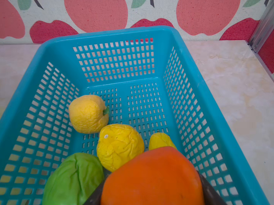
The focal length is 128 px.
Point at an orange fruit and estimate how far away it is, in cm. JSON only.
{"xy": [153, 173], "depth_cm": 7.2}
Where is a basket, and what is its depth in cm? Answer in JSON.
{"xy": [107, 33], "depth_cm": 25.8}
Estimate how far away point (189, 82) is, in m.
0.201
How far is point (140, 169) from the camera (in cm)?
7.4
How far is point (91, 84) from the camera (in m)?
0.314
